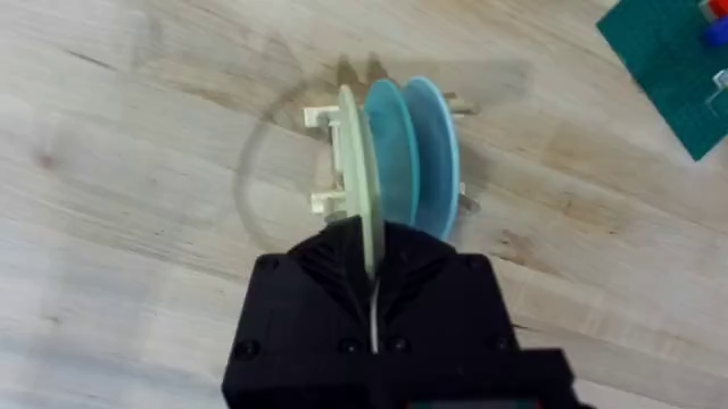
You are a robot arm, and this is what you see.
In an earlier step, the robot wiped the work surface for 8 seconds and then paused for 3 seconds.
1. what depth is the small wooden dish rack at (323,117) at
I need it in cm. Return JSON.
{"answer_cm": 31.6}
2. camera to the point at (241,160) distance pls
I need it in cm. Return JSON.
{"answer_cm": 33.1}
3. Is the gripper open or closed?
Closed on a plate
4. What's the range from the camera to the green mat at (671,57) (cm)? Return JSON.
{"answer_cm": 35.5}
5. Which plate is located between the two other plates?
The teal plate is between the pale green plate and the light blue plate.
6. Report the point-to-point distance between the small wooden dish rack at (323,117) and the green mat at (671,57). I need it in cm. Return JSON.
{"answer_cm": 30.2}
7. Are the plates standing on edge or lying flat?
Standing on edge
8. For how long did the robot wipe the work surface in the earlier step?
The robot wiped the work surface for 8 seconds.
